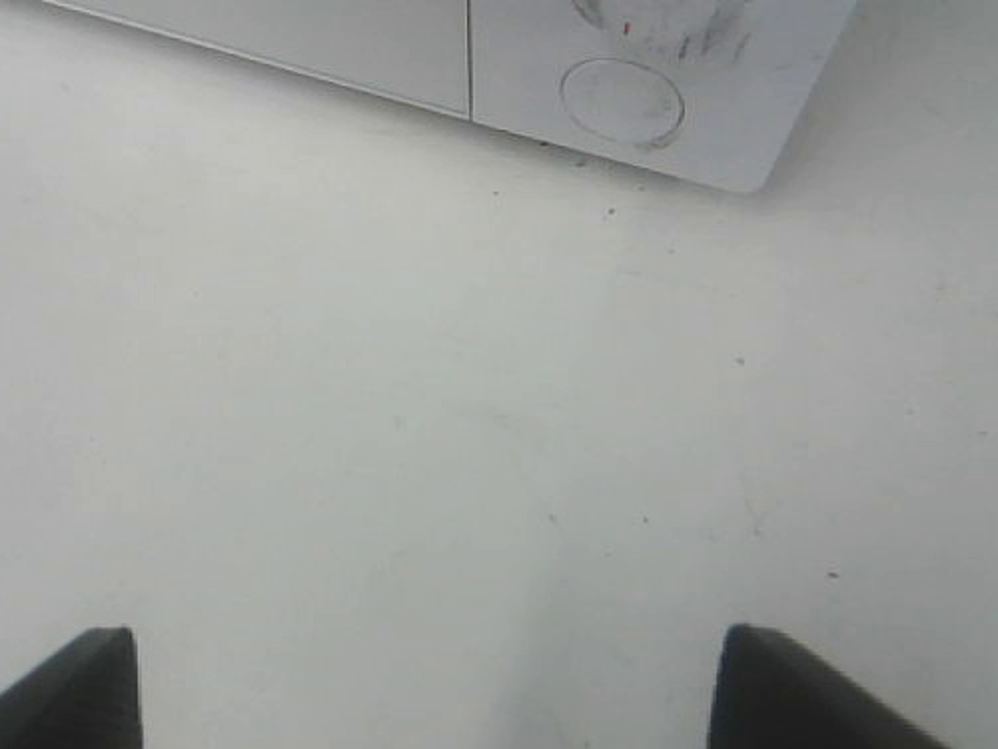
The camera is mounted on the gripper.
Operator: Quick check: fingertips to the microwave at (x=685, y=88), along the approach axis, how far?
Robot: About 0.19 m, forward only.
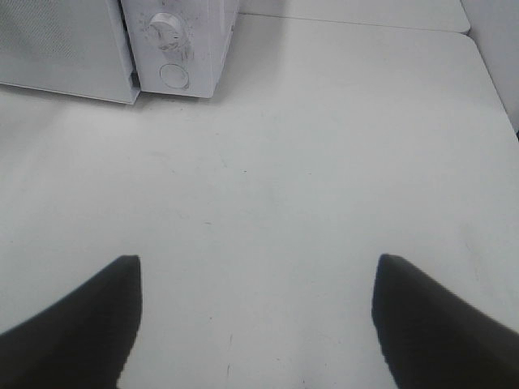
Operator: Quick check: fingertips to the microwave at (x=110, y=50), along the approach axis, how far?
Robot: About 0.40 m, forward only.
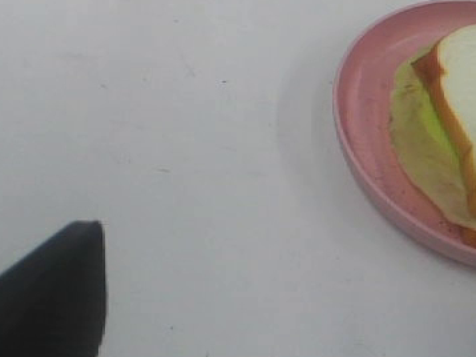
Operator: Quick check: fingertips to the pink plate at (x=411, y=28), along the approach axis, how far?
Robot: About 0.36 m, forward only.
